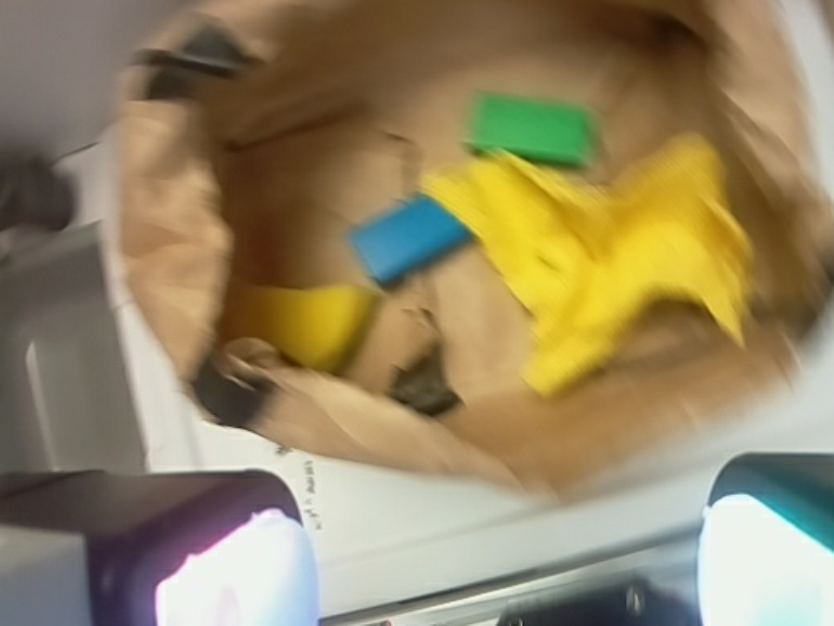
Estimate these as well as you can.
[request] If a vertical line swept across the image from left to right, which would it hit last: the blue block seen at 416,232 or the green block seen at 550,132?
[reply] the green block
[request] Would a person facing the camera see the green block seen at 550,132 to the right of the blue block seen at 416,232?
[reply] no
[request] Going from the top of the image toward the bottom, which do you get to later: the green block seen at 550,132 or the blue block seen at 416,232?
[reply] the blue block
